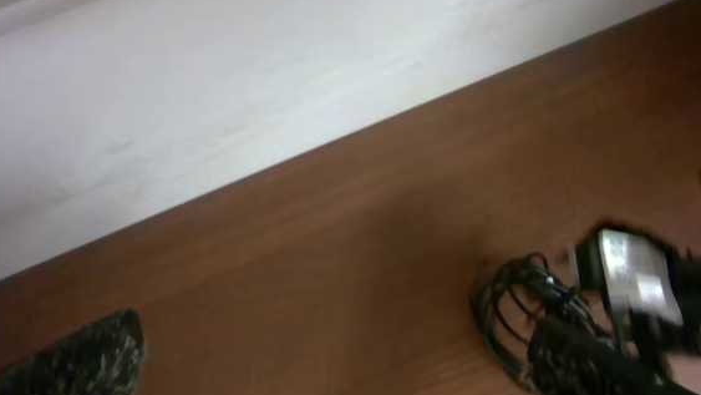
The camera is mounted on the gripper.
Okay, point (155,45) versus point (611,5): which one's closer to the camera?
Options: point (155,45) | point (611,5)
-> point (155,45)
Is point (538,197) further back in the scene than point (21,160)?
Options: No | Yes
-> Yes
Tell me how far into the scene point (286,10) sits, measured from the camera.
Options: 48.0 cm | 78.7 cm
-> 48.0 cm
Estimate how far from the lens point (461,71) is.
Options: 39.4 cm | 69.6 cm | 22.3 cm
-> 69.6 cm
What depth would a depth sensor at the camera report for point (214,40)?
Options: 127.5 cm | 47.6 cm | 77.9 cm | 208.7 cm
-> 47.6 cm
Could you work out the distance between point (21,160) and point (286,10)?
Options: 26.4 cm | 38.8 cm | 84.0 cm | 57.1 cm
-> 38.8 cm
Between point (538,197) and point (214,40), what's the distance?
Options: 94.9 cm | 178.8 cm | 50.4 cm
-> 50.4 cm
